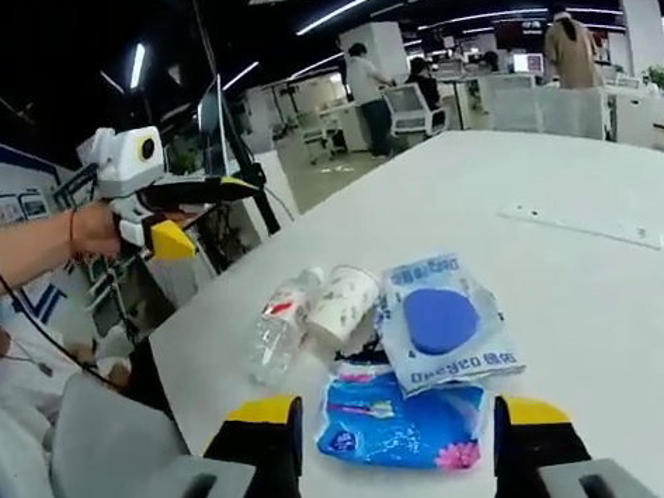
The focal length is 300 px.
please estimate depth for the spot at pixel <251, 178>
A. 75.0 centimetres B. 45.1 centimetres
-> A. 75.0 centimetres
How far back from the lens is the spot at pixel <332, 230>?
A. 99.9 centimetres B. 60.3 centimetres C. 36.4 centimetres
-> B. 60.3 centimetres
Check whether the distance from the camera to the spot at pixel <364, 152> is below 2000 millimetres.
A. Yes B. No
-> B. No
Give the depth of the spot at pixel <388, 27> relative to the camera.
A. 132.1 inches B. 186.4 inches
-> B. 186.4 inches
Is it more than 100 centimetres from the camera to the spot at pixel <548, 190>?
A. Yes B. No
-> B. No
